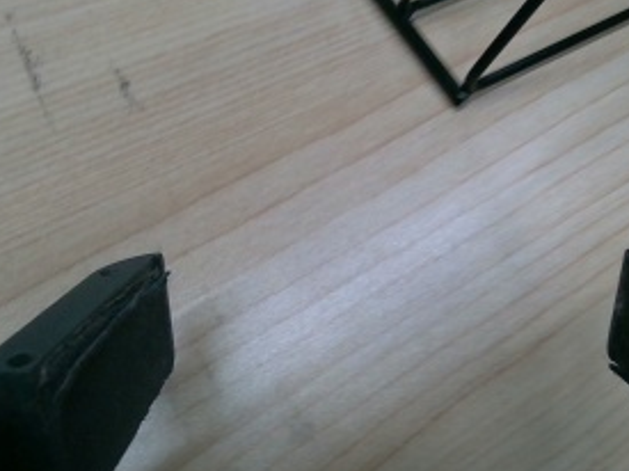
### Estimate depth: point (x=540, y=136). I need it in cm. A rough figure will do.
~14 cm

### Estimate depth: point (x=195, y=3). I need it in cm. A rough figure will do.
~15 cm

### Estimate depth: point (x=51, y=341). I need it in cm. A rough figure will do.
~6 cm

### Estimate depth: point (x=149, y=284). I need it in cm. A rough figure will do.
~8 cm

### Estimate depth: point (x=200, y=348). I need it in cm. A rough figure will do.
~12 cm

